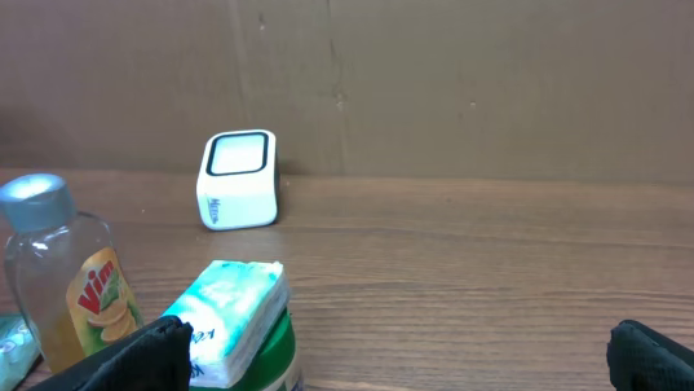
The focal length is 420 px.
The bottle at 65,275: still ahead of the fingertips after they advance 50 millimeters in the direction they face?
yes

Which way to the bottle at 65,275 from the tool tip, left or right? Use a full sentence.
With the gripper as reference, the bottle at 65,275 sits to the left.

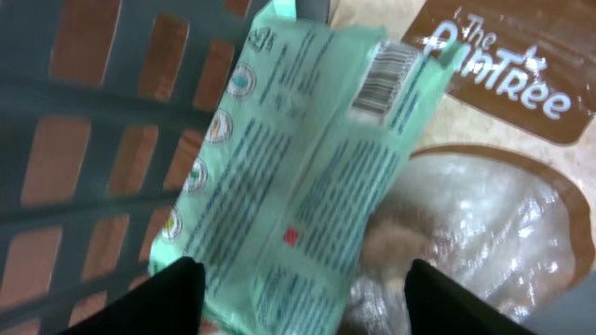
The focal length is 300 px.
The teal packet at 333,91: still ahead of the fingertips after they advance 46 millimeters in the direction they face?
no

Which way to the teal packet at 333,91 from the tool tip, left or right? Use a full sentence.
With the gripper as reference, the teal packet at 333,91 sits to the right.

